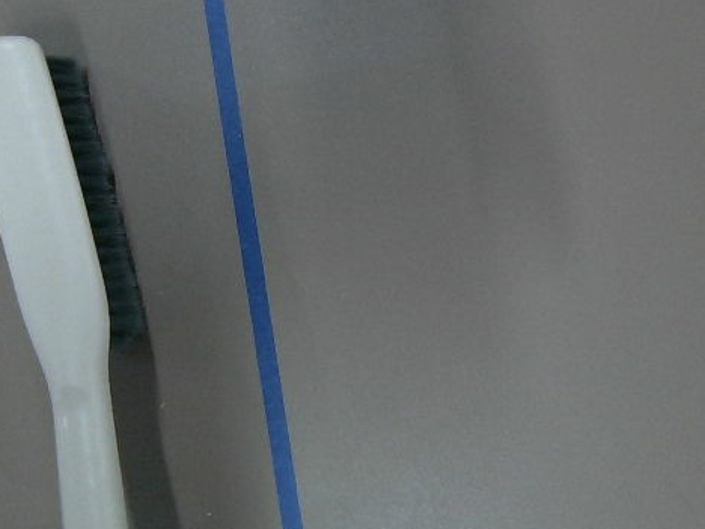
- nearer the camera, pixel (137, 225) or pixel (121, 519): pixel (121, 519)
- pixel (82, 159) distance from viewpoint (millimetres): 335
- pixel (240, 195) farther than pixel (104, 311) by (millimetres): 47
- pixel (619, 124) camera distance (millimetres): 341
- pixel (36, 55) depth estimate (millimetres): 304
